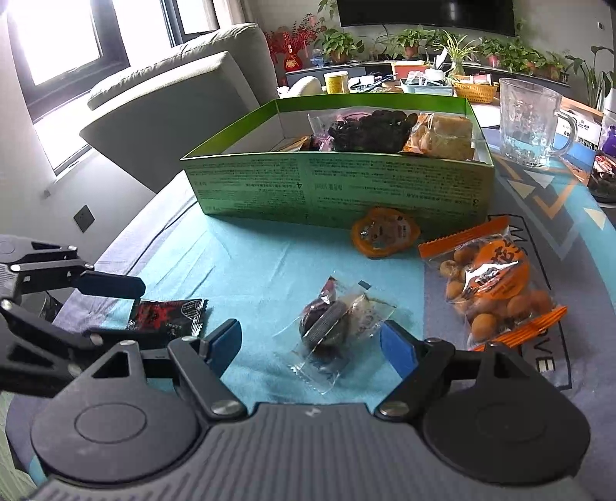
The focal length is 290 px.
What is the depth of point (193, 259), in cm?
24.3
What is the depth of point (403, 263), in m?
0.197
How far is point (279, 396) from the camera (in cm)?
14.1
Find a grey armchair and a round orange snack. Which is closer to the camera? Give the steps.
Grey armchair: pixel (173, 103), depth: about 54.5 cm
Round orange snack: pixel (385, 231), depth: about 20.2 cm
Depths: 20.2 < 54.5
Answer: round orange snack
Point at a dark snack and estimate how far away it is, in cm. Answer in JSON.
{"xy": [330, 328], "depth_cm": 15.2}
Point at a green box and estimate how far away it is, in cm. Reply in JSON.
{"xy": [346, 189], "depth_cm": 20.8}
